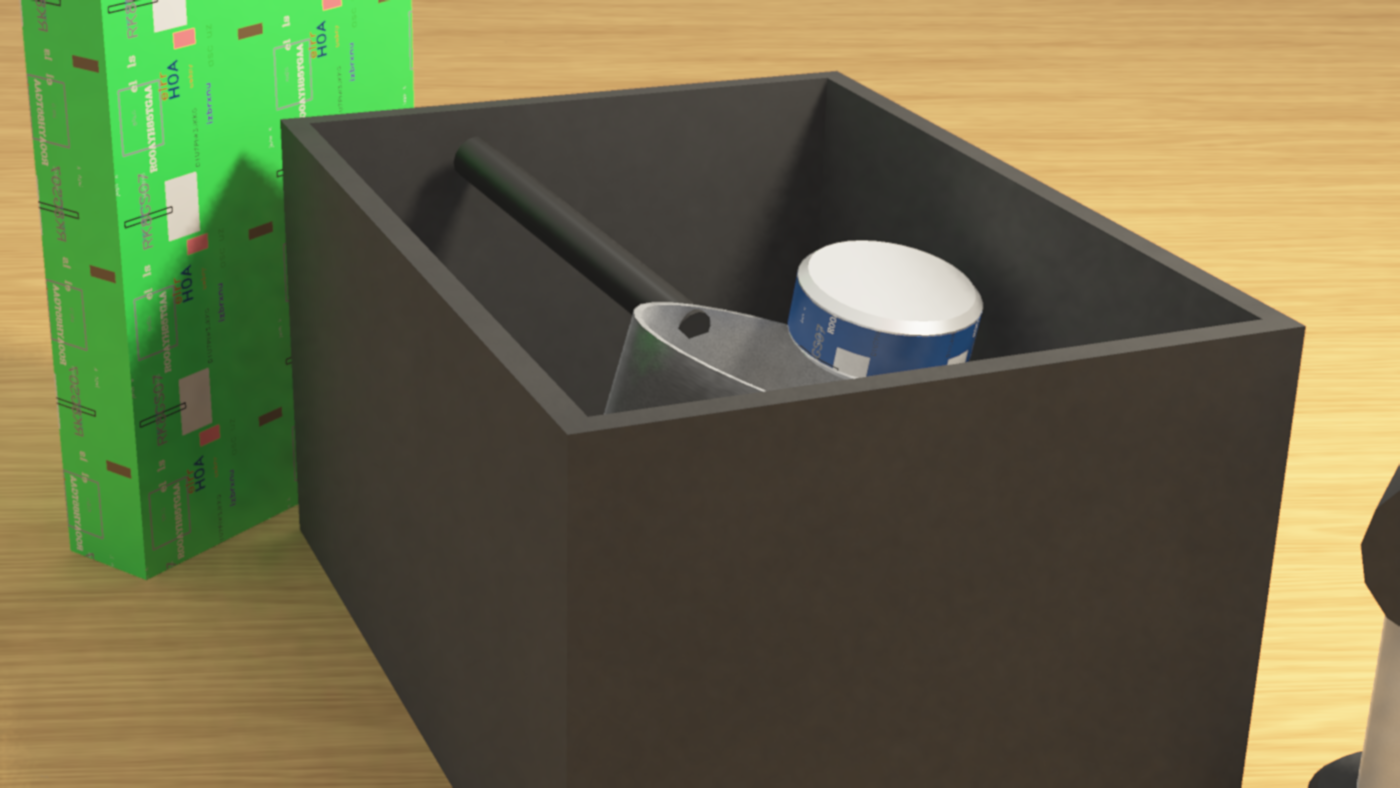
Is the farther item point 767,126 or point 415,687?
point 767,126

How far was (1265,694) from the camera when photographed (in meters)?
1.04

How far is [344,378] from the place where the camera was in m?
1.03

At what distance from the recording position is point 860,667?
83.1cm

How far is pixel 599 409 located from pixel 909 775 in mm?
389

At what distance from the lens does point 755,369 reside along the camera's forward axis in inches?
40.77

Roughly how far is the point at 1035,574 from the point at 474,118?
40.8 centimetres

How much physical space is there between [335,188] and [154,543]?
22.6cm

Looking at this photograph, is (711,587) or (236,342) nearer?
(711,587)

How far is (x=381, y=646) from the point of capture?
3.384 feet

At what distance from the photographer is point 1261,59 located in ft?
7.04

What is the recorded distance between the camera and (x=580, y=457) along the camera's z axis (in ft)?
2.46

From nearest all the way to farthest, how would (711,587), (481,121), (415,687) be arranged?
(711,587)
(415,687)
(481,121)

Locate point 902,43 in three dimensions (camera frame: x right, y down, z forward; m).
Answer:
(0.195, -0.338, 2.167)

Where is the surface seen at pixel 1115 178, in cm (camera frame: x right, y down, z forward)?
(32.9, -17.0, 177.6)

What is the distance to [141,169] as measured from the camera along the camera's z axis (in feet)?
3.42

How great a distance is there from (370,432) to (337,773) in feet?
0.49

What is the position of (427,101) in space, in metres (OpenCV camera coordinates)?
(-0.234, -0.252, 1.932)

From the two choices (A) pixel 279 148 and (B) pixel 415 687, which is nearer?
(B) pixel 415 687

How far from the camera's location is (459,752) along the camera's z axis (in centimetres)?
92.8

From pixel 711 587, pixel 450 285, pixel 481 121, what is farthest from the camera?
pixel 481 121

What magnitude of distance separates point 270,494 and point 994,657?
46.4 centimetres

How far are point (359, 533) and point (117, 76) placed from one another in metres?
0.23
